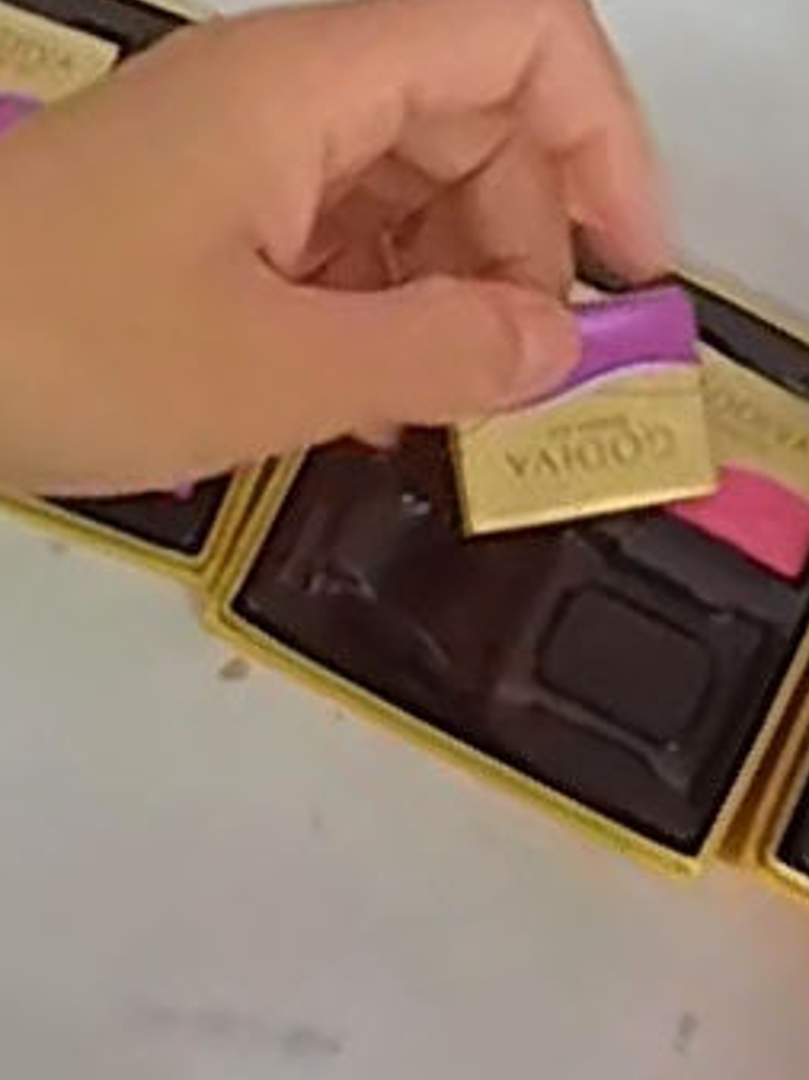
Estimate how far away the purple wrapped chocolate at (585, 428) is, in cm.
31.5
